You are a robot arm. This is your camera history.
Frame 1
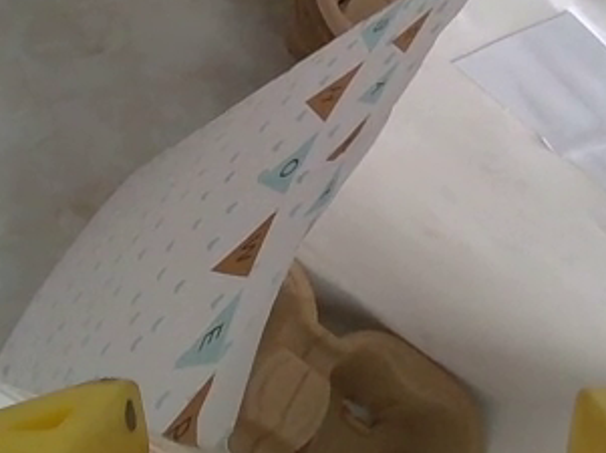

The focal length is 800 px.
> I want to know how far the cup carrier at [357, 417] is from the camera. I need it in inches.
16.1
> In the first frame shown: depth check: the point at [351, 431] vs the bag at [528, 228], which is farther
point at [351, 431]
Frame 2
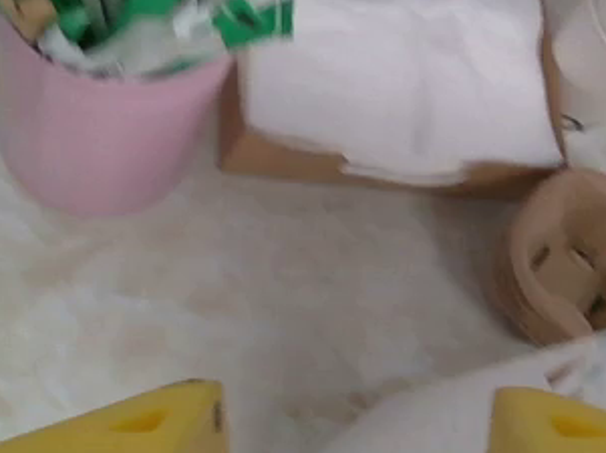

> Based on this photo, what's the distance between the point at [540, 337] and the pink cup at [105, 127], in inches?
10.2
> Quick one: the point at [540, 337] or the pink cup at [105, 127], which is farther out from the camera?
point at [540, 337]
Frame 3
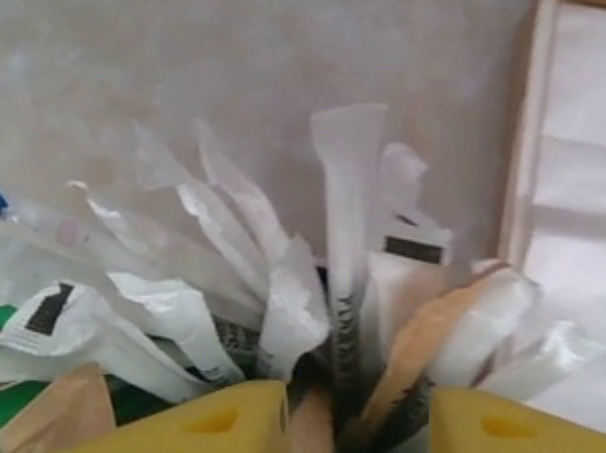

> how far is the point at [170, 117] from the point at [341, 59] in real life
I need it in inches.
3.4
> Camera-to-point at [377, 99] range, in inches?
14.4
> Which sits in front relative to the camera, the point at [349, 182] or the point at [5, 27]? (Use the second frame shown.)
point at [5, 27]
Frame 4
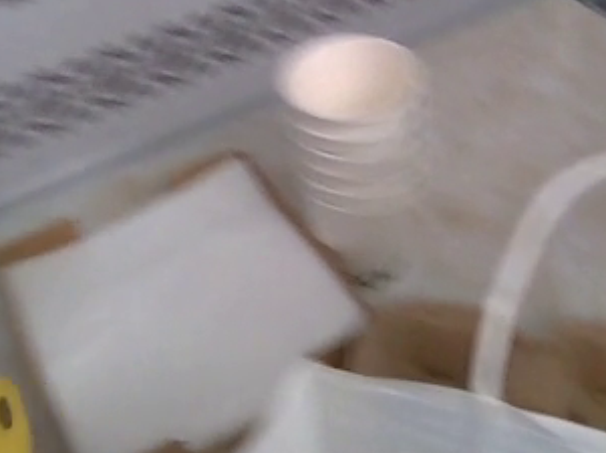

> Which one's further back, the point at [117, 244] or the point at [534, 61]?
point at [534, 61]
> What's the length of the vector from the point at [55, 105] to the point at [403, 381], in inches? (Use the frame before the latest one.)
10.9
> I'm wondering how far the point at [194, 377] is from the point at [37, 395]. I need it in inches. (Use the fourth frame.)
4.9
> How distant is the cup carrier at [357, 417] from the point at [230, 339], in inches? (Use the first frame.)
11.3
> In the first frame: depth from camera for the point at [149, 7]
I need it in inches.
15.5
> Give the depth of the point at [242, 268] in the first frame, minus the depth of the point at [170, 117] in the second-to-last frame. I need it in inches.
-8.8
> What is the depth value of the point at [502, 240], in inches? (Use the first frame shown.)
10.6
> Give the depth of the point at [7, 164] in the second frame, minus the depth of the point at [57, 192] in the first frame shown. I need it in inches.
2.8
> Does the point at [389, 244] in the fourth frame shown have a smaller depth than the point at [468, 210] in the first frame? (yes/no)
No.
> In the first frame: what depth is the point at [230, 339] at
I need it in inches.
5.3
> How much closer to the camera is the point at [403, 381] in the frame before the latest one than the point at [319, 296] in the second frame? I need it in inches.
12.2
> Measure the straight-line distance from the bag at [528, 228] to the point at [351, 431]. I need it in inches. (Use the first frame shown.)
7.5
